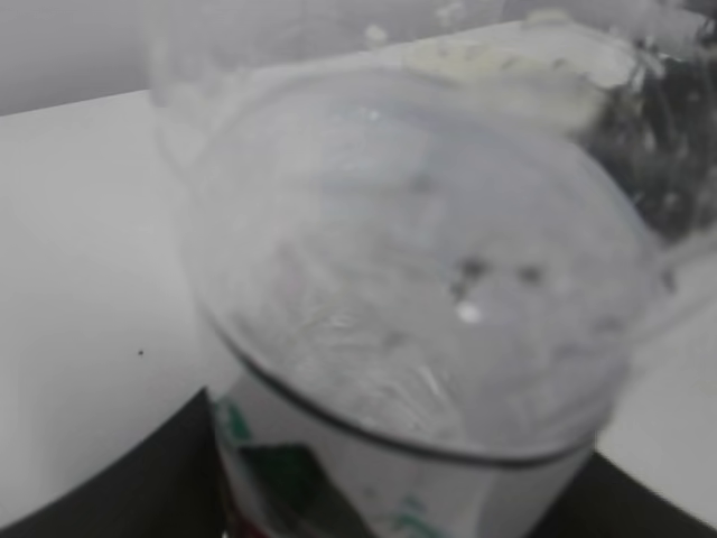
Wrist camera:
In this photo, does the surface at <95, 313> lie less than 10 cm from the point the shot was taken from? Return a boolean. false
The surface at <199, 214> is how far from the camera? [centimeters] 27.5 cm
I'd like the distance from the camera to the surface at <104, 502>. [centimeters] 7.0 cm
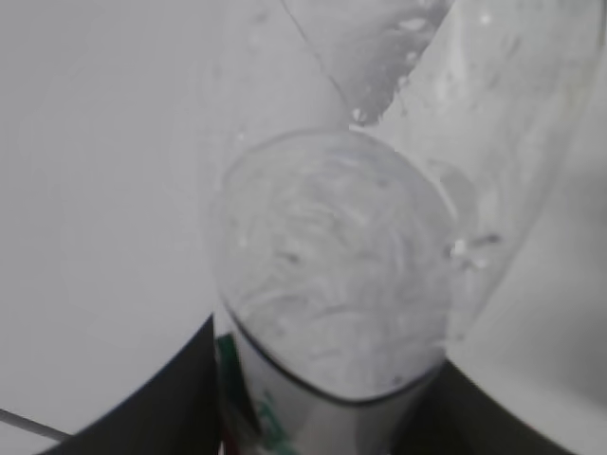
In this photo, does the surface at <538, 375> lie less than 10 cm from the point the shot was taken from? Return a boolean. false
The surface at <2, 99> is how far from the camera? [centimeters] 28.2 cm
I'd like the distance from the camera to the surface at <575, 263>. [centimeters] 29.1 cm
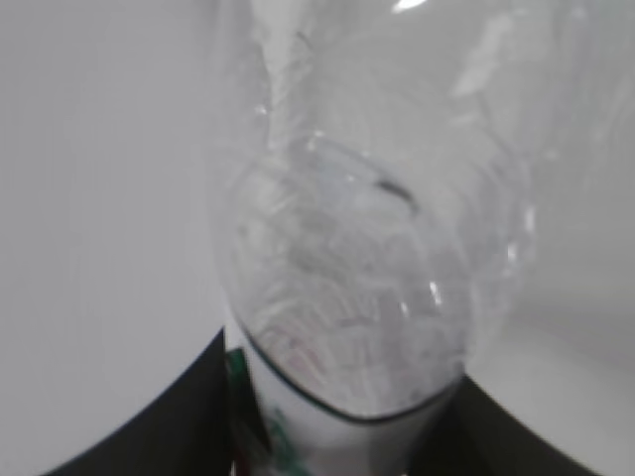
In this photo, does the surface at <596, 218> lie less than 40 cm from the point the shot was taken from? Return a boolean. true
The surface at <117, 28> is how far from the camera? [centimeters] 35.9 cm
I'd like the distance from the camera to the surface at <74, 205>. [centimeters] 32.8 cm
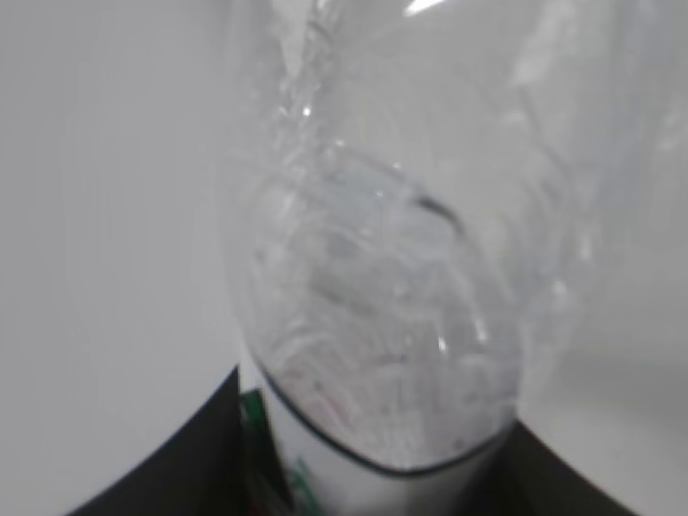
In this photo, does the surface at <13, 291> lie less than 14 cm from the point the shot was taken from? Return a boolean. false
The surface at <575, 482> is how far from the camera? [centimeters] 7.9 cm
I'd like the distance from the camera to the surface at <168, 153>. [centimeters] 35.7 cm
